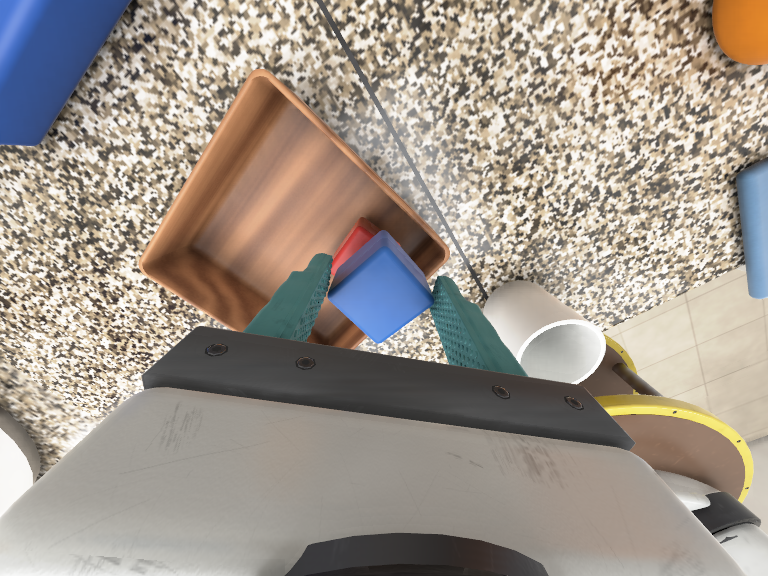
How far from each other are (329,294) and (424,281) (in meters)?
0.063

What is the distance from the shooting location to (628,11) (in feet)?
0.698

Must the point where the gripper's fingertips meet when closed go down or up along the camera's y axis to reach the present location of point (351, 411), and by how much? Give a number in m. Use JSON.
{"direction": "down", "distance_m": 0.031}

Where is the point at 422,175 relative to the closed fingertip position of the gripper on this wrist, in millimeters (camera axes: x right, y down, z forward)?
(37, -101, 73)

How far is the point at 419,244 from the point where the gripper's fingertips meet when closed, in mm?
109

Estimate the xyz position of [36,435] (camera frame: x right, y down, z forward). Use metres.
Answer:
(-0.488, 0.207, 0.387)

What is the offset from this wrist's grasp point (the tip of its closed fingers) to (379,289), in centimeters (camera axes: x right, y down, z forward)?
(-0.2, 0.5, -2.0)

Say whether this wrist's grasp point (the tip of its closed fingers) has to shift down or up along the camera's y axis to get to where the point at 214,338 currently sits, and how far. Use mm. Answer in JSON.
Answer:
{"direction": "down", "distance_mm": 17}

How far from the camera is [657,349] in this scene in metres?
1.475

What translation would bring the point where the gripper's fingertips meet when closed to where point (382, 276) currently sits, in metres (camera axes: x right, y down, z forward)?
(0.000, -0.002, -0.023)

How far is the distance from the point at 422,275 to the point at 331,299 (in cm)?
6.8

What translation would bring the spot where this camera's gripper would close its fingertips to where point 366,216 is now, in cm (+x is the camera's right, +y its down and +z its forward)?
(-1.6, -6.5, 8.3)

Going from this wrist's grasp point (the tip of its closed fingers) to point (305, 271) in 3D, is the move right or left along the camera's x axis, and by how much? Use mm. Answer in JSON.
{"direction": "left", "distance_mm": 40}

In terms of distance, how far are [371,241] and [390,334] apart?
65 millimetres

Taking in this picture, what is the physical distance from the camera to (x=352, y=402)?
0.059m

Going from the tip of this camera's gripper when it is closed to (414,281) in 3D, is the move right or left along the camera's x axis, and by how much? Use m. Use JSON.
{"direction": "right", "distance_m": 0.019}

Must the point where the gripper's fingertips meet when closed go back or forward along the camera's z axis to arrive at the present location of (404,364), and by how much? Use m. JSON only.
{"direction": "back", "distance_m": 0.112}

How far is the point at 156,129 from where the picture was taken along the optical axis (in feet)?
0.782

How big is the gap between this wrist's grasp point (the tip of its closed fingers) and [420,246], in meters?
0.109

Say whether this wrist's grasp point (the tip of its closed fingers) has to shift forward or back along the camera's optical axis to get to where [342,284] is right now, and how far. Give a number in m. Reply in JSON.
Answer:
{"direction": "back", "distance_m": 0.021}
